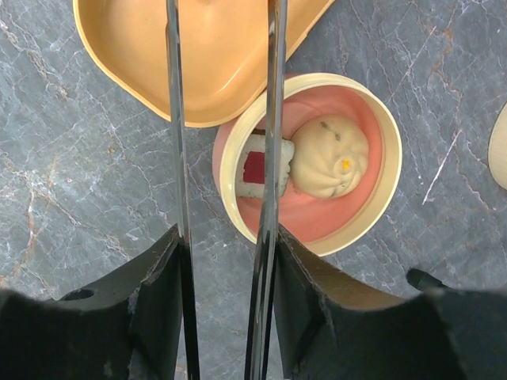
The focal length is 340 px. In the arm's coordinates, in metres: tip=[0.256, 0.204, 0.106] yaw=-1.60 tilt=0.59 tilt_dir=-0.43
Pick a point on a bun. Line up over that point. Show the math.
Bun: at (326, 157)
Where the gripper would land: (193, 168)
Offset right in the image ≈ 0.081 m
Offset up in the image ≈ 0.012 m
Image right, in the arm's axes = (cos(yaw), sin(yaw)) = (cos(-1.60), sin(-1.60)) = (-0.029, -1.000)
Image up, in the arm's axes = (-sin(yaw), cos(yaw)) = (1.000, -0.029)
Move = offset right * image right + offset up * image up = 0.081 * (-0.029, -1.000) + 0.012 * (1.000, -0.029) = (0.010, -0.081) m
Goal = tip + move = (0.256, 0.204) + (0.010, -0.081) = (0.266, 0.123) m
Length of the move = sqrt(0.010^2 + (-0.081)^2) = 0.082 m
Lined up to begin with (within 0.02 m)? 0.082 >= 0.02, so no
